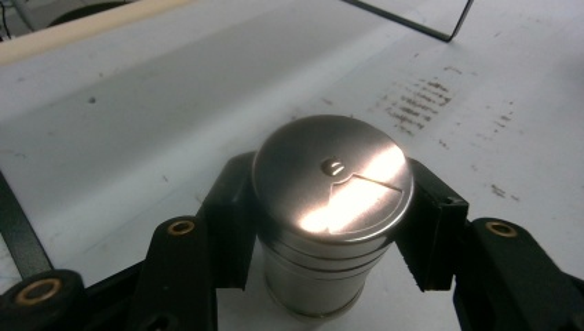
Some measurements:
So how far away from us is the small silver metal canister located at x=332, y=207 in this picture?
(1) 6.2 cm
(2) 9.8 cm
Answer: 1
Give the depth of the surface at x=24, y=101 relative to the camera.
(1) 6.0 cm
(2) 11.5 cm
(3) 41.6 cm
(4) 21.9 cm
Answer: 4
How far is the surface at x=47, y=115 to the small silver metal canister located at x=332, y=207?
(1) 23.9 cm
(2) 12.6 cm
Answer: 1
Camera distance of the surface at x=47, y=115?
(1) 21.0 cm
(2) 45.7 cm
Answer: 1
Tell me the distance between the surface at x=274, y=79 and the surface at x=117, y=59.
(1) 13.8 cm
(2) 24.6 cm
Answer: 1
Farther one, the surface at x=117, y=59 or the surface at x=296, y=15?
(1) the surface at x=117, y=59
(2) the surface at x=296, y=15
Answer: 2
Measure how far the surface at x=66, y=164 and the surface at x=24, y=101 are from each other.
(1) 1.9 cm
(2) 8.3 cm
(3) 3.9 cm
Answer: 2
Can you tell if the surface at x=340, y=229 is more than 8.9 cm away from the camera?
(1) No
(2) Yes
Answer: 1
